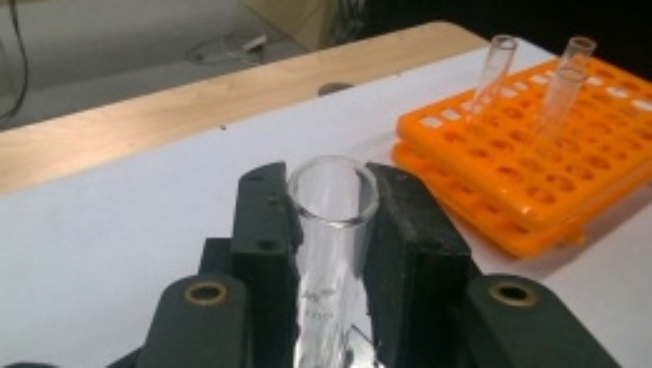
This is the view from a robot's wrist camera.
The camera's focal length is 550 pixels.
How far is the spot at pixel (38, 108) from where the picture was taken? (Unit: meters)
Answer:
The distance between the lens and the spot at pixel (38, 108) is 1.527m.
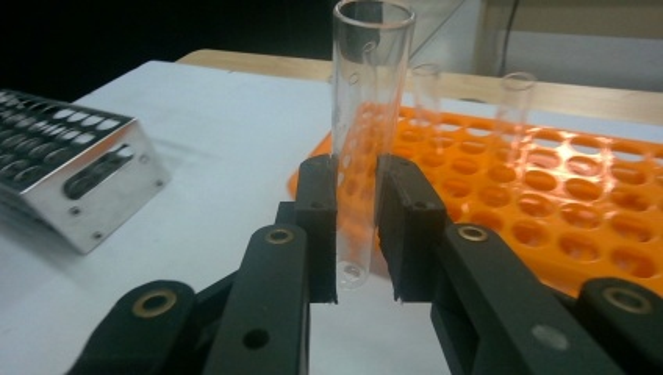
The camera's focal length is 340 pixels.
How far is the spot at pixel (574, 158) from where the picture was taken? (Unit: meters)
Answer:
The distance between the lens and the spot at pixel (574, 158) is 0.222m.
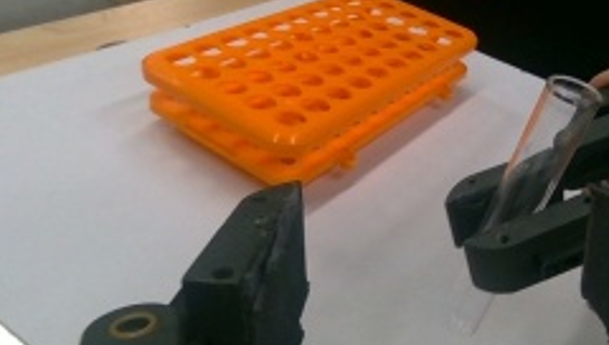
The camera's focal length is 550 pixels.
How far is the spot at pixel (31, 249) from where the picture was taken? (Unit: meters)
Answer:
The distance between the lens and the spot at pixel (31, 249) is 0.292m.
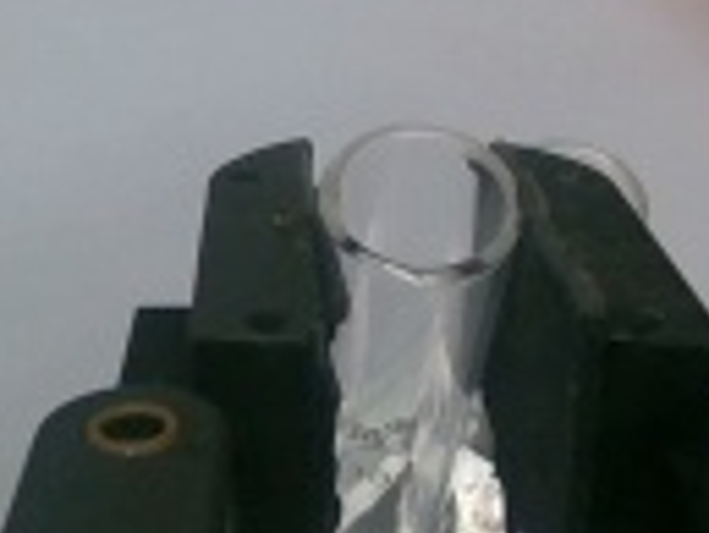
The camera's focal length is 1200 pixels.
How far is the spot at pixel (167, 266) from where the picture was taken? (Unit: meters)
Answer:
The distance between the lens and the spot at pixel (167, 266) is 0.239m.
